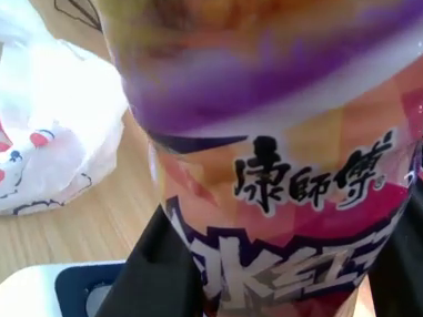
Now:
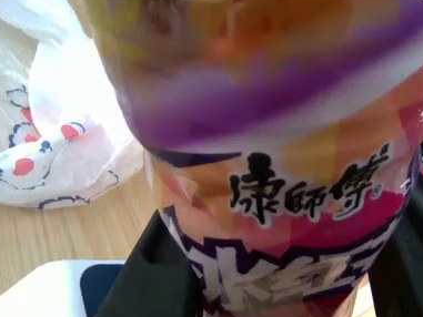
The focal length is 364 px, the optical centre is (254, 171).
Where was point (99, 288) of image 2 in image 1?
[76, 290]
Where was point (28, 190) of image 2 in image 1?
[1, 198]
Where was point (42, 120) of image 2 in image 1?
[12, 126]
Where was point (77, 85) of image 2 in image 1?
[45, 89]
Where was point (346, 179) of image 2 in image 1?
on the gripper
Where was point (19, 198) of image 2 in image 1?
out of view
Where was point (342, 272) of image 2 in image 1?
on the gripper
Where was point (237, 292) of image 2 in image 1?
moved
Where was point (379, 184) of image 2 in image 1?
on the gripper
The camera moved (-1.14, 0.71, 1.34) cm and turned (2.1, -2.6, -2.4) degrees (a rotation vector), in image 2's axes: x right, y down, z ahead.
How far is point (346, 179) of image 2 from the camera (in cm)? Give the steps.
Same point in image 1: it moves with the camera, so can't triangulate
Depth: about 6.2 cm
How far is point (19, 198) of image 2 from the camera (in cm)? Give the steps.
Same point in image 1: out of view, so can't triangulate
Depth: about 21.0 cm
